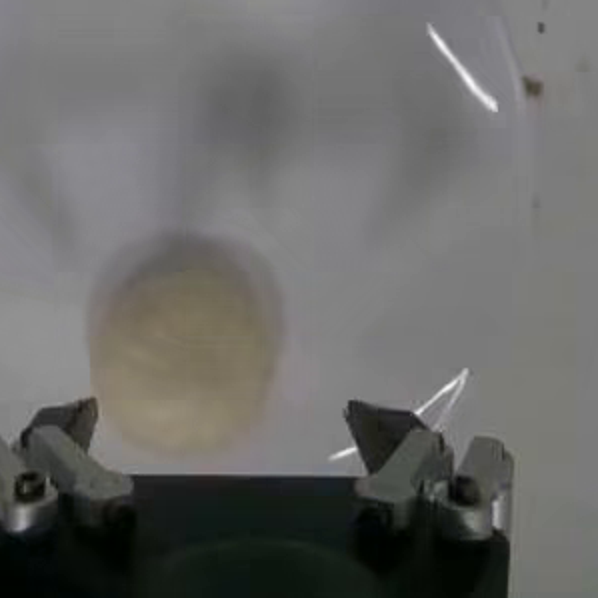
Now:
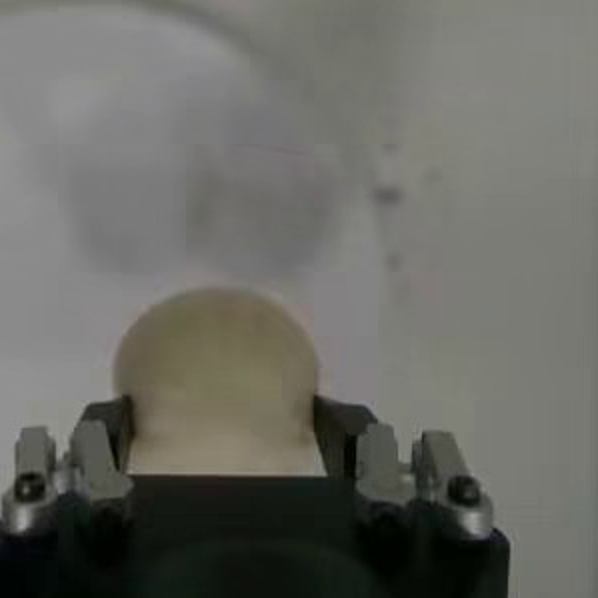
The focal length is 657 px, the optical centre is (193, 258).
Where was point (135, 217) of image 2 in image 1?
[239, 74]
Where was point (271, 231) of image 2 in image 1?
[392, 109]
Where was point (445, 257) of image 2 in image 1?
[581, 164]
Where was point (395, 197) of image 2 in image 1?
[541, 91]
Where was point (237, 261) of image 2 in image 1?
[349, 140]
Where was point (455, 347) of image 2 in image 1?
[577, 269]
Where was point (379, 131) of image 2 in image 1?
[526, 6]
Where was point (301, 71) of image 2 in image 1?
out of view
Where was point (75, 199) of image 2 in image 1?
[172, 45]
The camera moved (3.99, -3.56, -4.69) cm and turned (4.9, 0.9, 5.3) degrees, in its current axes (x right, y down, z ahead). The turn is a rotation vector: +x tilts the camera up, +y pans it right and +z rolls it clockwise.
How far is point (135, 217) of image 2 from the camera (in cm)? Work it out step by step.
Match in image 1: (239, 74)
Lens distortion: small
With the camera's turn undone = (239, 74) rotated by (-4.9, -0.9, -5.3) degrees = (214, 130)
Shift in y = 130 - 217 = -87 px
Pixels from centre = 130 - 258 = -128 px
Depth = (focal length * move down - pixels from centre * move ahead) / shift = (657 * (-3.56) - (-128) * (-4.69)) / (-87) = (-2338.92 - 600.32) / (-87) = -2939.24 / (-87) = 33.8 cm
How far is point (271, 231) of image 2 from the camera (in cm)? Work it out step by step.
Match in image 1: (392, 109)
Lens distortion: small
With the camera's turn undone = (392, 109) rotated by (-4.9, -0.9, -5.3) degrees = (366, 151)
Shift in x = 366 - 271 = 95 px
Pixels from centre = 366 - 193 = 173 px
Depth = (focal length * move right - pixels from centre * move ahead) / shift = (657 * 3.99 - 173 * (-4.69)) / 95 = (2621.43 - (-811.37)) / 95 = 3432.8 / 95 = 36.1 cm
